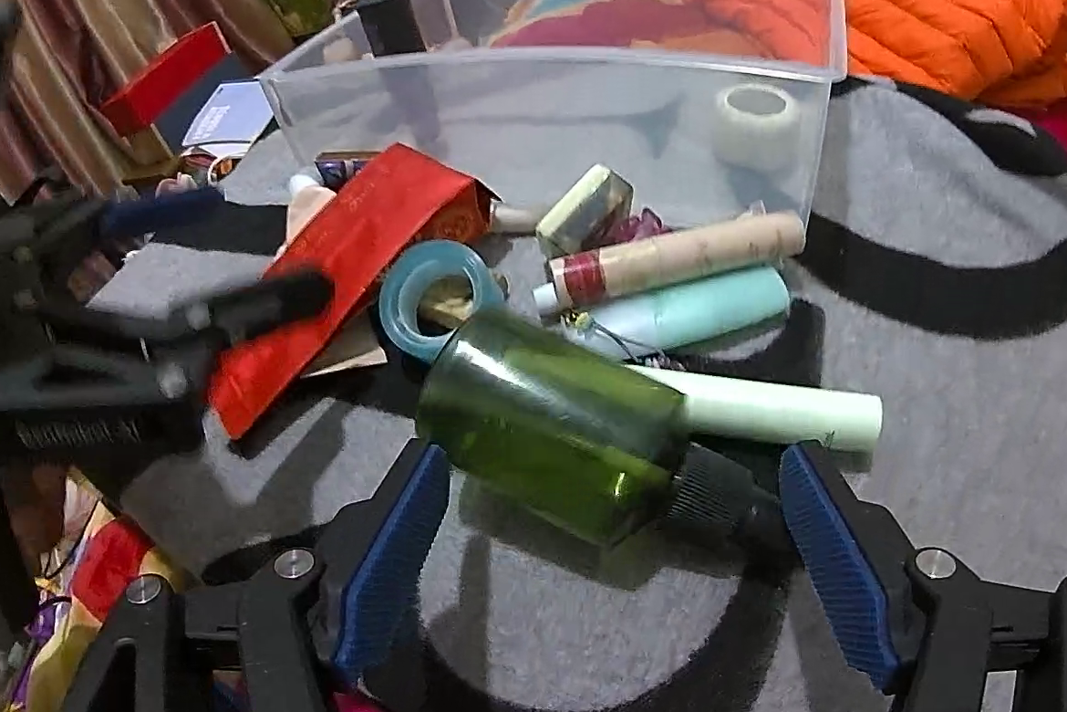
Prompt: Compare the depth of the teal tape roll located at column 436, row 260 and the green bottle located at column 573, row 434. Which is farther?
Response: teal tape roll

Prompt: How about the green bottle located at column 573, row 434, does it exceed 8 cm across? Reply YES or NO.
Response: NO

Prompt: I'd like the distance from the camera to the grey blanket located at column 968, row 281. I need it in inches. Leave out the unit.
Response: 7.1

